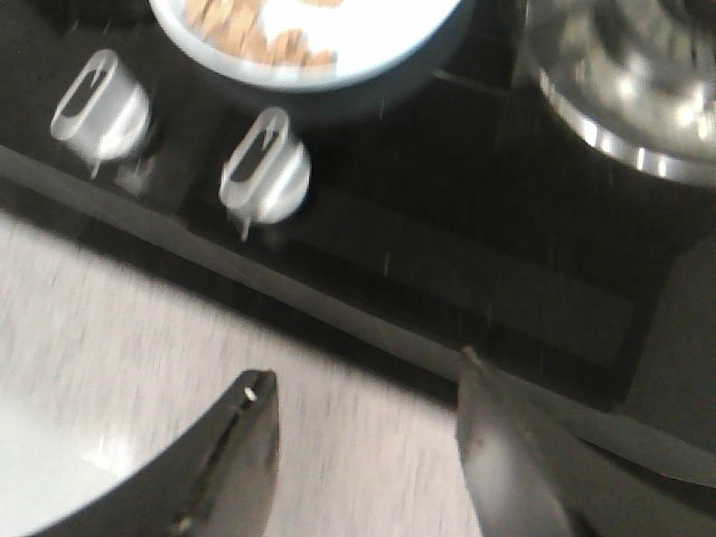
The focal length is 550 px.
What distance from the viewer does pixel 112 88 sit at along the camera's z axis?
27.7cm

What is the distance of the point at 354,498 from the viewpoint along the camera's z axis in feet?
0.81

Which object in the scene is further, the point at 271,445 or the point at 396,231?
the point at 396,231

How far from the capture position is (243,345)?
0.891 feet

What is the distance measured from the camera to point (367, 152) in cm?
29.0

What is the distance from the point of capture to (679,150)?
26.2 cm

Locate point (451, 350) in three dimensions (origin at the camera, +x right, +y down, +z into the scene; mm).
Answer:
(45, 44, 254)

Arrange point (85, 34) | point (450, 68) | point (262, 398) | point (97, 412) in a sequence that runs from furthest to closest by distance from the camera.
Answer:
point (85, 34)
point (450, 68)
point (97, 412)
point (262, 398)

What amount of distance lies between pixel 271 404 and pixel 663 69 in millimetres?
246

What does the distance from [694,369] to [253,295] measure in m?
0.20

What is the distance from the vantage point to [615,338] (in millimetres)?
248

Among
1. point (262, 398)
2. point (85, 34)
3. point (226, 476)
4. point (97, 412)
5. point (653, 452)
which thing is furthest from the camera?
point (85, 34)

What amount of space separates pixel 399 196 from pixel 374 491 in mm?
140

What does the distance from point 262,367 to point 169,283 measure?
6.7 centimetres

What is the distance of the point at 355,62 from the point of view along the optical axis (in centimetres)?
28.7

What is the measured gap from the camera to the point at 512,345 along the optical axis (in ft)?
0.83

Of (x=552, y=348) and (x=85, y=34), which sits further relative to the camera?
(x=85, y=34)

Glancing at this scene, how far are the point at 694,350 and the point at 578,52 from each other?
0.503 feet

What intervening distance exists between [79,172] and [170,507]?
0.29 meters

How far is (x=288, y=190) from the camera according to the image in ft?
0.88

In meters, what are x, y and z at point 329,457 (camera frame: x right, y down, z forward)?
(-0.011, 0.092, 0.252)

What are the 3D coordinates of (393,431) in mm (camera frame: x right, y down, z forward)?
(18, 80, 252)

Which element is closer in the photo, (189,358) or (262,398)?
(262,398)
